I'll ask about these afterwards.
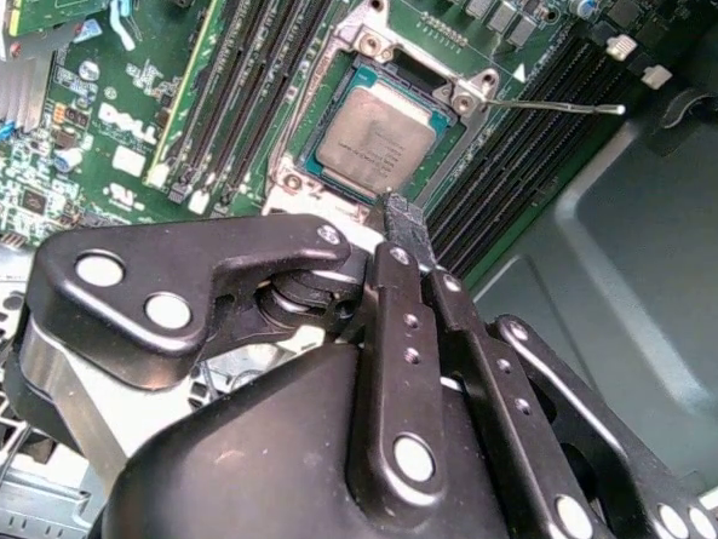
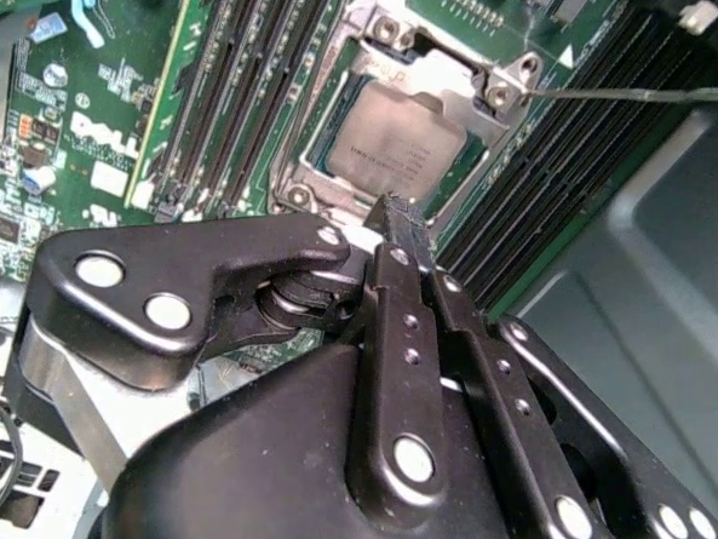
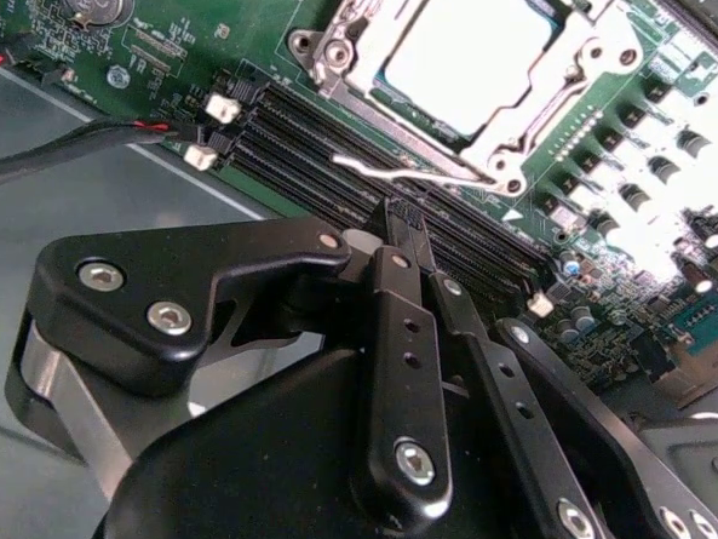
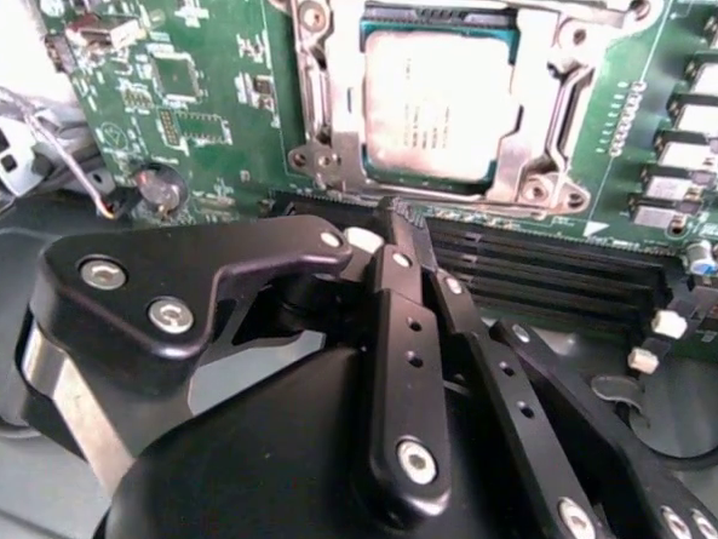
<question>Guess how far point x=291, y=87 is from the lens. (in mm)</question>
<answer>about 156 mm</answer>
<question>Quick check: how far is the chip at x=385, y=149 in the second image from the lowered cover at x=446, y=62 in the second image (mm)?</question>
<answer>about 36 mm</answer>
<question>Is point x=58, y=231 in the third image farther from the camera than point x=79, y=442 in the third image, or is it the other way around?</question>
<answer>point x=58, y=231 in the third image</answer>
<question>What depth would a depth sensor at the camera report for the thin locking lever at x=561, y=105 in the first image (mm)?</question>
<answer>about 158 mm</answer>
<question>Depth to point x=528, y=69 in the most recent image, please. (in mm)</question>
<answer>about 124 mm</answer>
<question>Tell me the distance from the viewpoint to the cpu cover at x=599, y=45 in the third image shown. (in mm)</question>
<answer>about 150 mm</answer>
